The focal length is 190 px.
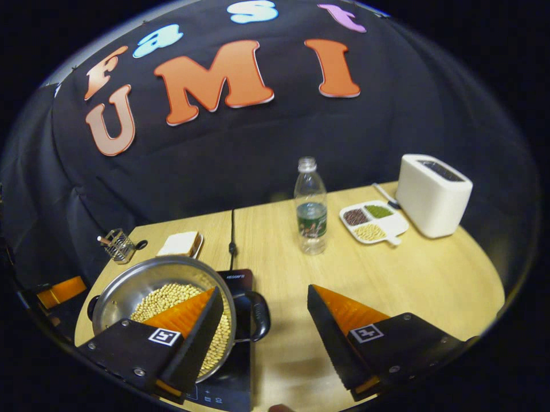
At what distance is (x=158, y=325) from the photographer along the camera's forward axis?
6.6 cm

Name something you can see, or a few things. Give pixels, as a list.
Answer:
- black induction cooktop (232,377)
- round steel bean-filled pot (146,286)

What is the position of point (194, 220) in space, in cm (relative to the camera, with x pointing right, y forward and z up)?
(-27.3, 58.2, -5.4)

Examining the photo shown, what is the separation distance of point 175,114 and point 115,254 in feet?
1.739

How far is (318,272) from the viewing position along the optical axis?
1.104 feet

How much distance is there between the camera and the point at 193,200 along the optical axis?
0.630 metres

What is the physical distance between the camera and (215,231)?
50.5cm

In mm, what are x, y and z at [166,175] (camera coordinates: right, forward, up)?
(-377, 556, 125)

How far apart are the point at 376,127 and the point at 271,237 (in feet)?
1.953

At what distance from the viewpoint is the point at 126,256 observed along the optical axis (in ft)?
1.332

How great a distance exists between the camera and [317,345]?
19.5 cm

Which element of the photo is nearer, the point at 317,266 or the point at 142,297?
the point at 142,297

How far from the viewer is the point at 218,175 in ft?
1.954

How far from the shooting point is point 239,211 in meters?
0.596

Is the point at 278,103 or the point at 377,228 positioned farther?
the point at 278,103

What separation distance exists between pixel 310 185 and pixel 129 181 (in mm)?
667

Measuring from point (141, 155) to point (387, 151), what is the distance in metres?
0.924
